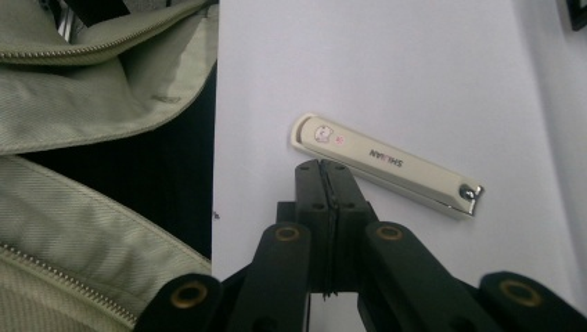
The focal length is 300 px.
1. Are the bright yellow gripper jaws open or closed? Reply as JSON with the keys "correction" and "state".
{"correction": "The gripper jaws are black, not bright yellow.", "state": "closed"}
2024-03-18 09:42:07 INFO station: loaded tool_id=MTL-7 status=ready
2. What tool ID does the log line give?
The log line gives the tool ID as MTL-7.
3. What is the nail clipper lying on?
The nail clipper is lying on a flat white surface.
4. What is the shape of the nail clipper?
Long and narrow
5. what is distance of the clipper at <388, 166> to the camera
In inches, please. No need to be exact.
4
